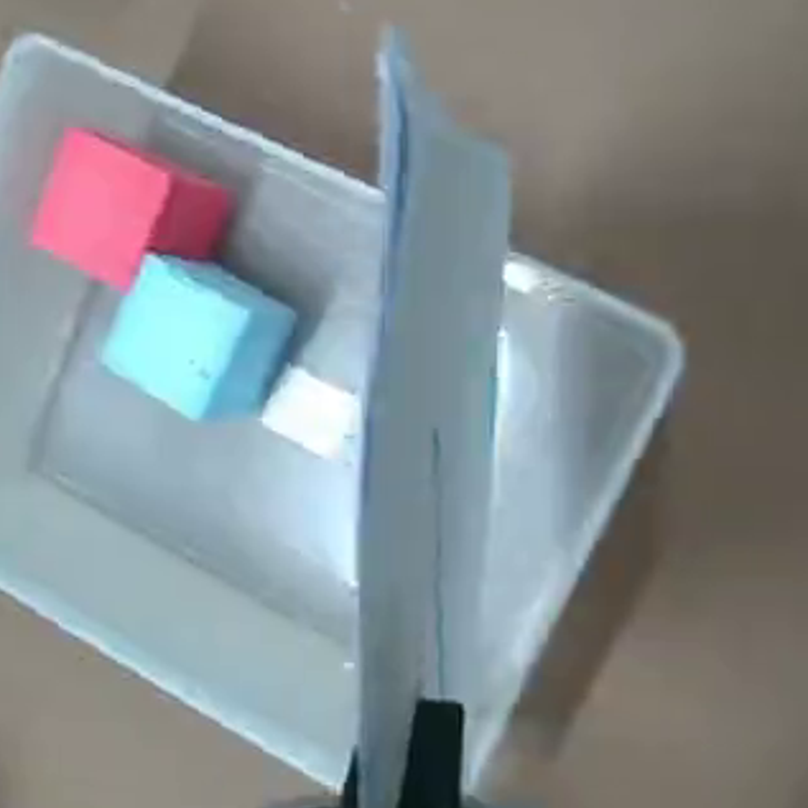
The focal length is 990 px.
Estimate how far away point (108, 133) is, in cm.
50.2
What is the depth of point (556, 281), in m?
0.38
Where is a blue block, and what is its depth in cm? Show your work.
Location: (197, 335)
Edge pixels: (122, 302), (275, 378)
Size in pixels = √((275 − 122)² + (378 − 302)²) = 171 px
Physical size ≈ 8.3 cm
Distance = focal length × physical size / size in pixels = 990 × 8.3 / 171 = 48.1 cm
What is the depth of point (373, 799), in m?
0.12
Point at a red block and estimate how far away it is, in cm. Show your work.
Location: (118, 202)
Edge pixels: (47, 186), (210, 253)
Size in pixels = √((210 − 47)² + (253 − 186)²) = 176 px
Physical size ≈ 8.3 cm
Distance = focal length × physical size / size in pixels = 990 × 8.3 / 176 = 46.7 cm
